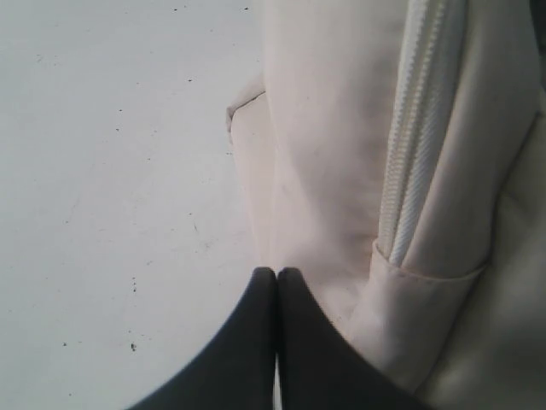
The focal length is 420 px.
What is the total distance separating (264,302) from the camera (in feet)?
0.31

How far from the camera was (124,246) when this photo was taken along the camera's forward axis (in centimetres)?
24.1

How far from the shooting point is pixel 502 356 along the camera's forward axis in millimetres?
123

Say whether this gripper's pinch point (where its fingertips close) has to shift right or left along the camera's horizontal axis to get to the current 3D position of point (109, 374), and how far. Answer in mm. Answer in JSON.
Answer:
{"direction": "left", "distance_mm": 76}

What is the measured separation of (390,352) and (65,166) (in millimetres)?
252

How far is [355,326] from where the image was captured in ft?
0.44

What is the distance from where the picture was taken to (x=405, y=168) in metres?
0.10

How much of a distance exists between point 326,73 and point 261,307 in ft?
0.20

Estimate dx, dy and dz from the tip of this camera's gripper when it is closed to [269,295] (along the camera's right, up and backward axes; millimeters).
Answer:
(-2, 6, 22)

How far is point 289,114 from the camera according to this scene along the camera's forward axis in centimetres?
12.1

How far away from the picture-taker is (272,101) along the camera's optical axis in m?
0.13

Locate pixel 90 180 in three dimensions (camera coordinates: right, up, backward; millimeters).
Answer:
(-121, 3, -281)

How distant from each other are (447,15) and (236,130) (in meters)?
0.20

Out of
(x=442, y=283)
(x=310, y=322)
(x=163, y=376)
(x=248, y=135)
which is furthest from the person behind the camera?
(x=248, y=135)

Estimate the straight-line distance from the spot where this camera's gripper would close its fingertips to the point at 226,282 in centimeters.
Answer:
10.3

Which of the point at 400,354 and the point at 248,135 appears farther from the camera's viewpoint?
the point at 248,135

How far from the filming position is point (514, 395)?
0.424 feet

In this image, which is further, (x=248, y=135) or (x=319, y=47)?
(x=248, y=135)

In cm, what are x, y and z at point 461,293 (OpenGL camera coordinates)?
(5.3, -3.0, -11.9)

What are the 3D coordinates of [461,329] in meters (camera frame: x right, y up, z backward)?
(0.057, -0.043, -0.128)

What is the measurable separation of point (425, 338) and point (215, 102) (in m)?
0.24

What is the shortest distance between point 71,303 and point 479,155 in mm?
206

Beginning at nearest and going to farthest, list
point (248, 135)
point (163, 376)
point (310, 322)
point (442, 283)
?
point (310, 322)
point (442, 283)
point (163, 376)
point (248, 135)

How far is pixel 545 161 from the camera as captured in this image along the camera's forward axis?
109 mm

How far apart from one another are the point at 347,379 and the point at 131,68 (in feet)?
1.18

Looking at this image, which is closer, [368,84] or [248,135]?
[368,84]

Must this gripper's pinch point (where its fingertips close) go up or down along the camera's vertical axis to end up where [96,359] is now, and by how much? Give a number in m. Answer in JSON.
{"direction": "down", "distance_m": 0.050}
